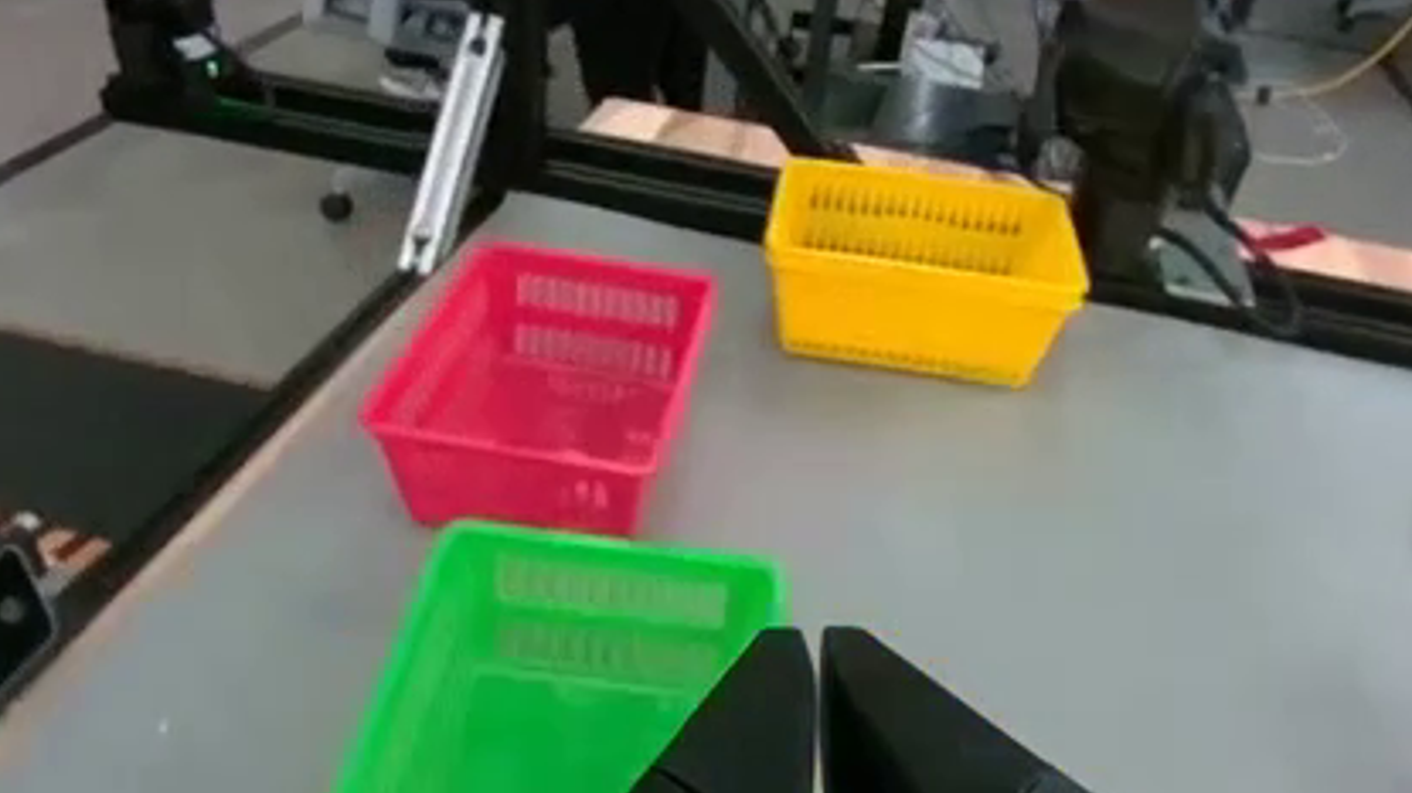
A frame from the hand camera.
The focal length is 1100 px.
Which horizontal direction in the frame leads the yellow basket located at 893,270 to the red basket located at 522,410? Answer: left
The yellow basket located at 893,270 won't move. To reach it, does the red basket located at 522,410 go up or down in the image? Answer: up
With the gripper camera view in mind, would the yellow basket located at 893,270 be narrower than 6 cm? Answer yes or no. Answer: no
